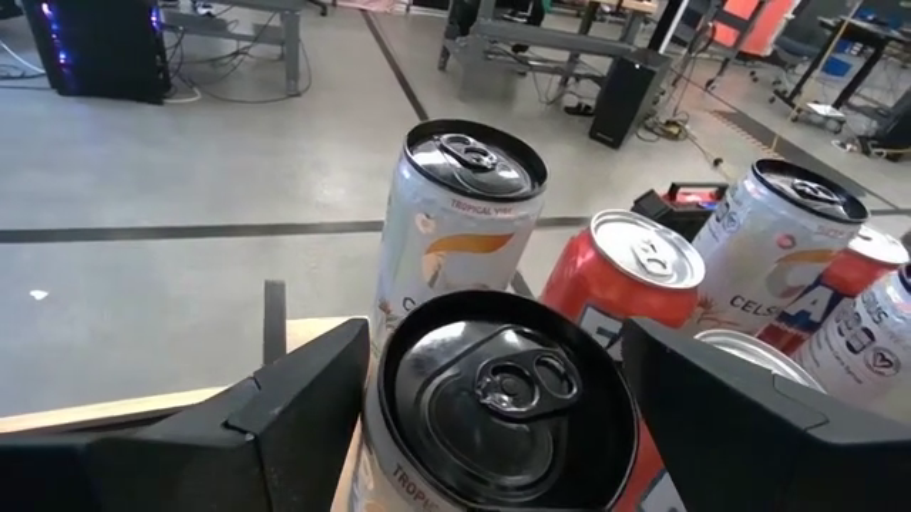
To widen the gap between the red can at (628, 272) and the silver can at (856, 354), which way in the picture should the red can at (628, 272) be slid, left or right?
left
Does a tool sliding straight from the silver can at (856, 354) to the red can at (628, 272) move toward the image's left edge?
yes
